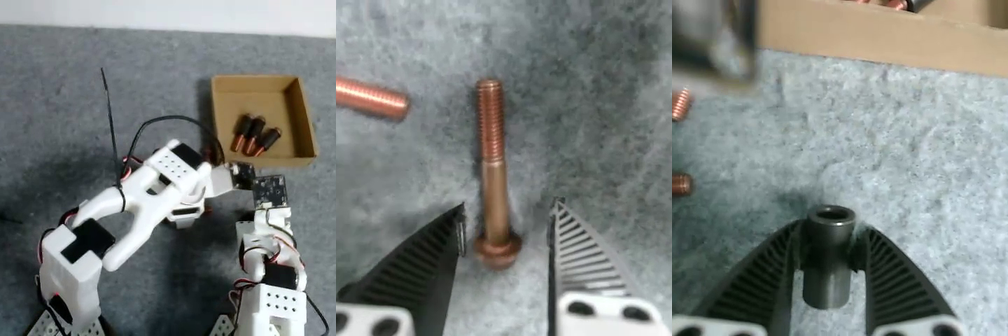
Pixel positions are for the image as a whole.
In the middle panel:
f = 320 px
> What's the depth to the grey mat at pixel (x=624, y=105)? Round it.
Roughly 12cm.
> how much behind the copper bolt at pixel (x=493, y=161) is point (x=459, y=301)
Round it.
Roughly 4cm.
> How far are the copper bolt at pixel (x=493, y=161) and the grey mat at pixel (x=624, y=105) from each other? Round it.
Roughly 5cm.
> Distance from point (x=459, y=301) to point (x=565, y=84)? Round it.
Roughly 12cm.
> How far does point (x=537, y=138) lie from the point of view of this shot? Round it.
Roughly 12cm.
> Quick one: depth of point (x=624, y=189)? Round it.
Roughly 14cm.
> How far is point (x=565, y=84) from me, looking through this camera? Round it.
Roughly 12cm.
> how far point (x=537, y=138) from point (x=367, y=146)
Round it.
Roughly 7cm.
